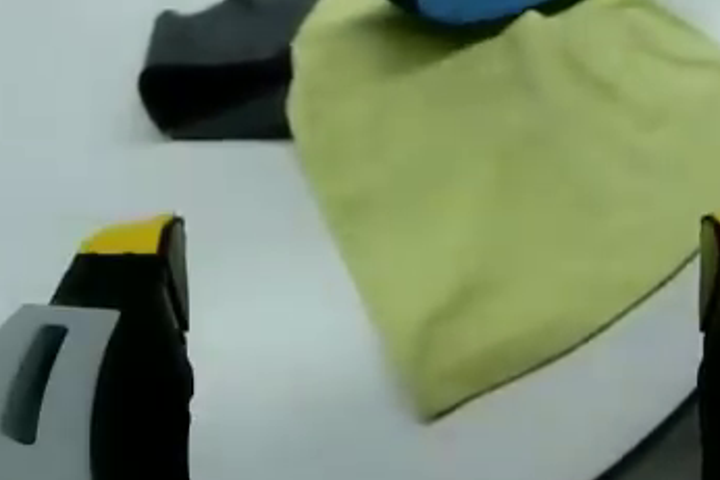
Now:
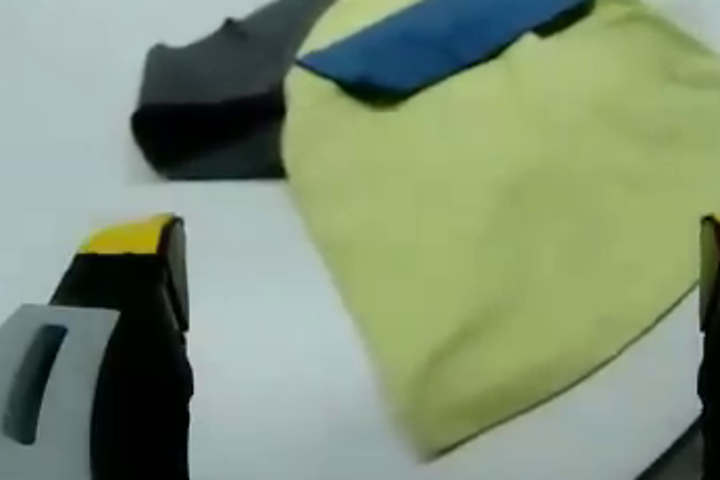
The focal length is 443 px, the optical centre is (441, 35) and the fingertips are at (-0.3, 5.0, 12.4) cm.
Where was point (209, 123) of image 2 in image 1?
[216, 85]
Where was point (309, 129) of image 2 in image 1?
[315, 94]
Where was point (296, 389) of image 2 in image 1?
[297, 348]
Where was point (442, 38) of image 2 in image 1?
[447, 12]
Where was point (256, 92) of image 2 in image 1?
[264, 57]
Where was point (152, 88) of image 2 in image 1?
[160, 50]
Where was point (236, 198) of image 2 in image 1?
[241, 158]
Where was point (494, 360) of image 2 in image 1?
[493, 324]
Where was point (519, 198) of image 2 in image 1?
[520, 168]
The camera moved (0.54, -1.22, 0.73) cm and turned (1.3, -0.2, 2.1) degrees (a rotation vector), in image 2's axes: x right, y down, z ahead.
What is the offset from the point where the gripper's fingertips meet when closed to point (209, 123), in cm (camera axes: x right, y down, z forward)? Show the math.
In image 1: (216, 85)
Lens distortion: too large to triangulate
Depth ≈ 25.3 cm
Right of the camera ≈ -14.9 cm
Down from the camera ≈ 5.7 cm
From the fingertips = (right, down, depth) - fingertips = (-14.9, 5.7, 25.3) - (-0.3, 5.0, 12.4) = (-14.6, 0.7, 12.9) cm
If I closed now, would that point be between the fingertips? no
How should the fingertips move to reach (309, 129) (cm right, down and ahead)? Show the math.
In image 1: (315, 94)
Lens distortion: too large to triangulate
Depth ≈ 26.6 cm
Right of the camera ≈ -8.3 cm
Down from the camera ≈ 6.0 cm
From the fingertips = (right, down, depth) - fingertips = (-8.3, 6.0, 26.6) - (-0.3, 5.0, 12.4) = (-8.0, 1.0, 14.2) cm
If I closed now, would that point be between the fingertips? no
